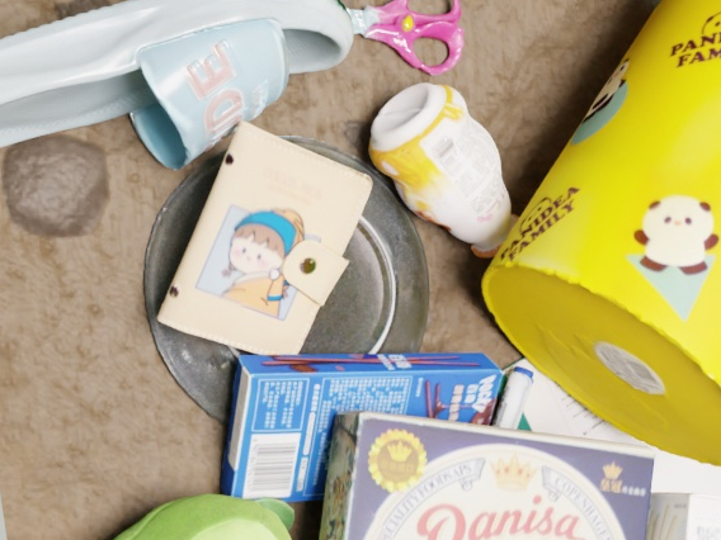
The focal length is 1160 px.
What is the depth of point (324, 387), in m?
0.664
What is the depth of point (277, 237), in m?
0.616
